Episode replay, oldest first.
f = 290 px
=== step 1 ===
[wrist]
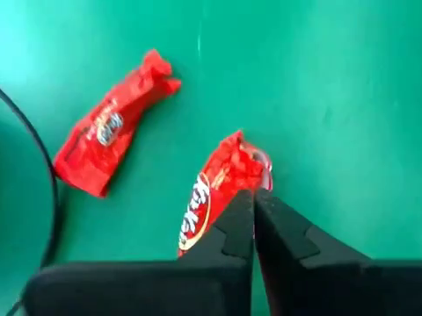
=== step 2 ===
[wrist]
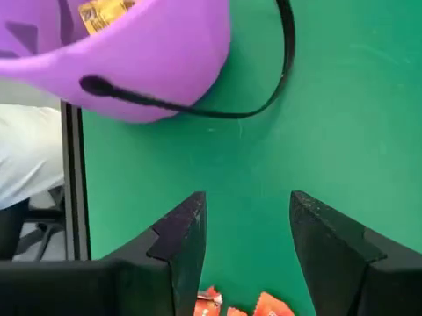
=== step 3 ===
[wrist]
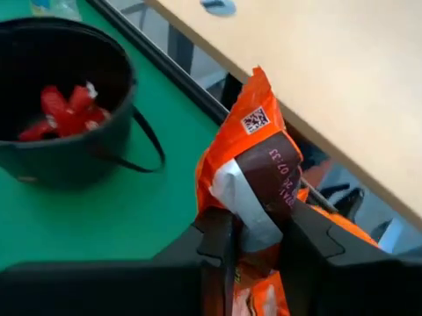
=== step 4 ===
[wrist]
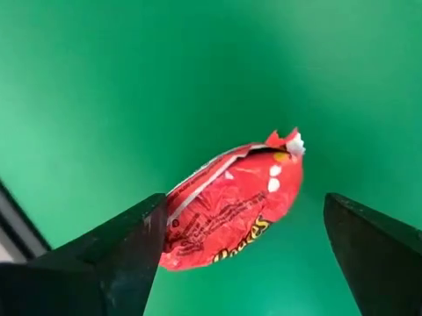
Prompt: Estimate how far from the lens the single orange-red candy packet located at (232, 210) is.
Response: Roughly 0.102m.

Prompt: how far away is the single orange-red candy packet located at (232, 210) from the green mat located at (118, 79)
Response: Roughly 0.065m.

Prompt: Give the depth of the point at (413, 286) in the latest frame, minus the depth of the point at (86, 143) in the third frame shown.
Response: -0.195m.

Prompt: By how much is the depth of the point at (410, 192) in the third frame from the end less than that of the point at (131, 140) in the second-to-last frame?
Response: 0.216m.

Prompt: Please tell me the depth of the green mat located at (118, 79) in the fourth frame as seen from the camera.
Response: Roughly 0.108m.

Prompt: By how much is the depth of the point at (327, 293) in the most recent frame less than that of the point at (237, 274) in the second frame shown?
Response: 0.087m.

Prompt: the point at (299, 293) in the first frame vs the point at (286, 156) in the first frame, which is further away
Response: The point at (286, 156) in the first frame.

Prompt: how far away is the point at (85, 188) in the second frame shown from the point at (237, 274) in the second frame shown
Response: Roughly 0.157m.

